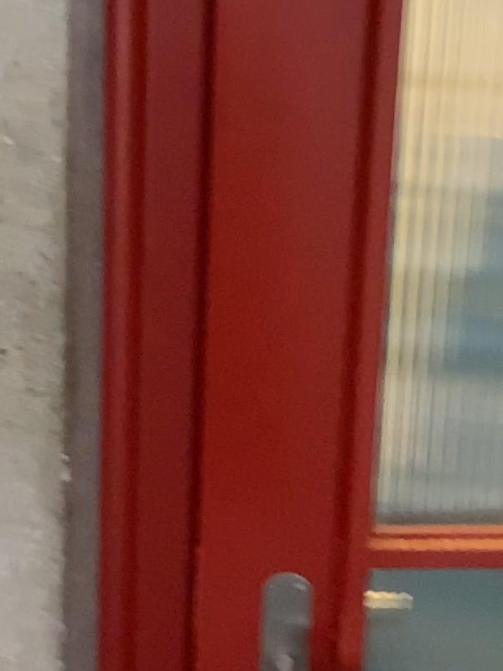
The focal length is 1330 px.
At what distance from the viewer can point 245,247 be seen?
1015 millimetres

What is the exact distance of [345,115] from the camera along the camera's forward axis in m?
0.98

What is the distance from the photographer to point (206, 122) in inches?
39.0

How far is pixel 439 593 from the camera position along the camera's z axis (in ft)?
3.65

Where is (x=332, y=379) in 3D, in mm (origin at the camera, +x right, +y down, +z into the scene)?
(64, 34, 1049)

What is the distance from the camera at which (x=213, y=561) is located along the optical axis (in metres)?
1.10

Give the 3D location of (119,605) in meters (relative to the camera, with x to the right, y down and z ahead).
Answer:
(-0.11, 0.22, 1.12)

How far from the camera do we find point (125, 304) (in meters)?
1.04

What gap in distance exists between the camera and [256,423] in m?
1.07

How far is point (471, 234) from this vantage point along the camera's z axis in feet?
3.56

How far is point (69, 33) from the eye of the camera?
88 cm
